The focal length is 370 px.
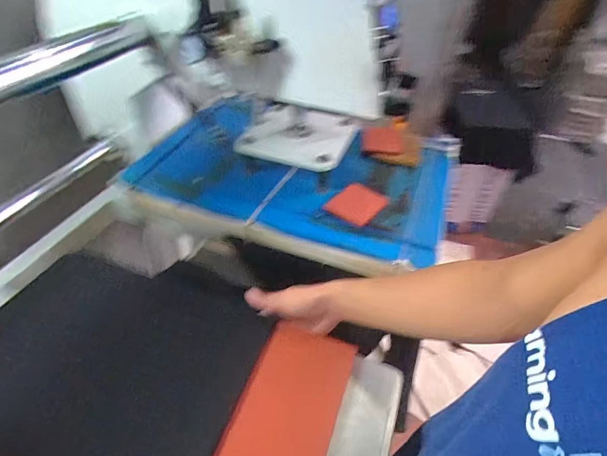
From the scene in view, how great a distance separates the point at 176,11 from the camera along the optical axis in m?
0.564

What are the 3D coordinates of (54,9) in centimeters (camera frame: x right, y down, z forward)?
(-44.4, -38.9, 65.8)

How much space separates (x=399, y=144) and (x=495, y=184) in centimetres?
99.4

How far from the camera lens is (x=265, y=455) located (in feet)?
1.458

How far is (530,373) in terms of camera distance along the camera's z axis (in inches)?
8.80

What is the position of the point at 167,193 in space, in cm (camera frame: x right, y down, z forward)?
(-25.5, -6.6, 69.3)

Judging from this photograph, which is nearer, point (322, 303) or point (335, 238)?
point (322, 303)

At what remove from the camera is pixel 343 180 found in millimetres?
686

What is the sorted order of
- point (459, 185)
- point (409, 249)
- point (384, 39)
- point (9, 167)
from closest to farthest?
point (384, 39) → point (409, 249) → point (9, 167) → point (459, 185)

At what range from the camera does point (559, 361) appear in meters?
0.208

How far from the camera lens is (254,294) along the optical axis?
0.548 metres

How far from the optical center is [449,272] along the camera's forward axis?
0.441 metres

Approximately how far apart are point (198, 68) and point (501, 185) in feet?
5.793

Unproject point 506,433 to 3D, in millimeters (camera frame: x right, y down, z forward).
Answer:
(125, 127, 228)

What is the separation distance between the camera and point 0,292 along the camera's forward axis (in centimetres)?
68.7

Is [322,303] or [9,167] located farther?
[9,167]

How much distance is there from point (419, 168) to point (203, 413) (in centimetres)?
60.4

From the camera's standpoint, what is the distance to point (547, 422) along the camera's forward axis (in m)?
0.199

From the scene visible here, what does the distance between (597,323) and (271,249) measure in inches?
20.24

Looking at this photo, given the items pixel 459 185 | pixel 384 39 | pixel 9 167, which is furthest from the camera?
pixel 459 185

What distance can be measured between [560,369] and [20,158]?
160.4 centimetres

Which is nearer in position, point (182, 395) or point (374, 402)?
point (374, 402)

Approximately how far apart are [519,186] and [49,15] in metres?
2.414
